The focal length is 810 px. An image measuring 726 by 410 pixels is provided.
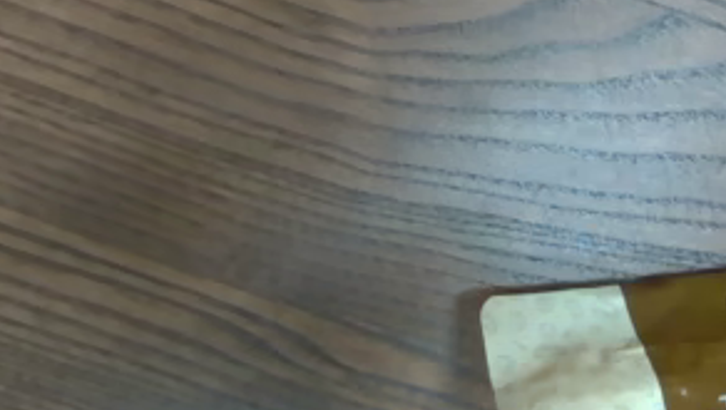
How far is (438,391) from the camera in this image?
0.255 m

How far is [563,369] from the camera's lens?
0.226m

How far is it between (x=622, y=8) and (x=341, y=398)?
0.149m

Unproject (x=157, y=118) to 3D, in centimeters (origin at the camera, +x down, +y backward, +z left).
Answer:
(-2.6, -25.1, 6.3)

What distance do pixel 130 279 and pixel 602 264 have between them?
0.488 ft

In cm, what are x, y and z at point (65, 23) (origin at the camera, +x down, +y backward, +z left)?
(-5.5, -25.0, 9.1)

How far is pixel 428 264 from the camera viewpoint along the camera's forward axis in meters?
0.253

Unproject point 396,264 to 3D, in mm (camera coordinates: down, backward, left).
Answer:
(19, -253, -10)

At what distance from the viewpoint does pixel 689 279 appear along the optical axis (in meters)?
0.250

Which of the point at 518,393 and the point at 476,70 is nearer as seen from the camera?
the point at 518,393

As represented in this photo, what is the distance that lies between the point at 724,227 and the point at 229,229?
6.08 inches

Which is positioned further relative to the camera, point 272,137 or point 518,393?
point 272,137

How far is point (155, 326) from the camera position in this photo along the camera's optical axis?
0.255 m

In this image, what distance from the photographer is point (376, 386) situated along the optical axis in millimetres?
255

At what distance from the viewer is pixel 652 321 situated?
23.5 centimetres

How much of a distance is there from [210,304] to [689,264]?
0.497 feet

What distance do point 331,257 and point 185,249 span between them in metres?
0.046

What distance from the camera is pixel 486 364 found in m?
0.254

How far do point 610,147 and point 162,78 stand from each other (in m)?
0.139

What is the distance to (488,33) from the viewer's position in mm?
249

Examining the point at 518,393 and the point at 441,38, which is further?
the point at 441,38
